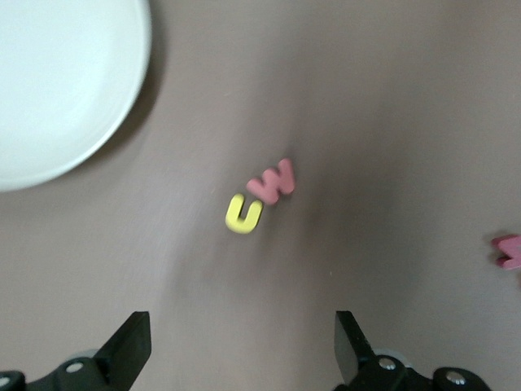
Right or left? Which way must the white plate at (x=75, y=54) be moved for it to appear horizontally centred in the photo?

Right.

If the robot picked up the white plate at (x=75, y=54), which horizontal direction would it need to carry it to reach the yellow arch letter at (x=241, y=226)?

Right.

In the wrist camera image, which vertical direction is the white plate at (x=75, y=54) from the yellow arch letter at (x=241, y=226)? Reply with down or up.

Up.

